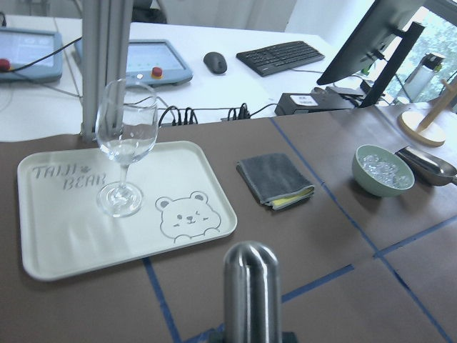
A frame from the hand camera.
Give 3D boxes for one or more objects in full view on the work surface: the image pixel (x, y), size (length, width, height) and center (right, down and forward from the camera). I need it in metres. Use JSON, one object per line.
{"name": "gray folded cloth", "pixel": [276, 182], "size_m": [0.123, 0.120, 0.020], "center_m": [0.091, 0.017, 0.656]}

